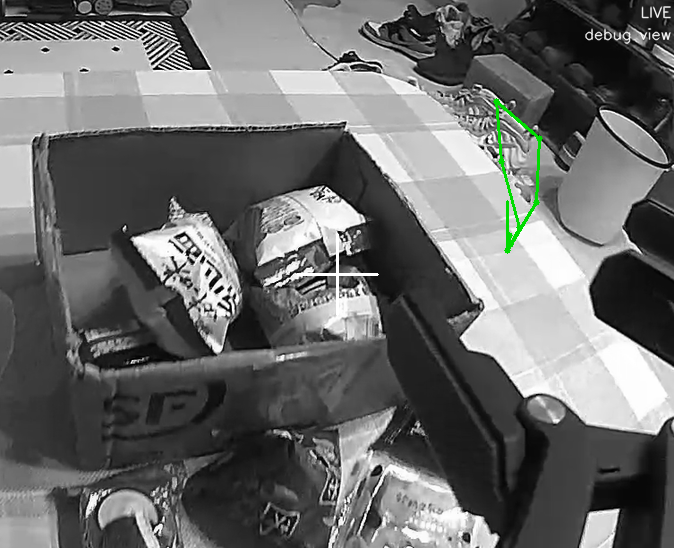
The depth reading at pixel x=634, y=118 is 1.9 m.
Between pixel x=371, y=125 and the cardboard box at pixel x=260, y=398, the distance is 0.5 m.
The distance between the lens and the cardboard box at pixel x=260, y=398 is 0.3 m.
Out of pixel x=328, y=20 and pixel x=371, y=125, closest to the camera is pixel x=371, y=125.
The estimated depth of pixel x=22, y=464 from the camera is 0.3 m.
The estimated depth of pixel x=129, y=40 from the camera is 1.9 m.
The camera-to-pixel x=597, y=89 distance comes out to 2.0 m.
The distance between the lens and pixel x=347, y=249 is 0.4 m.
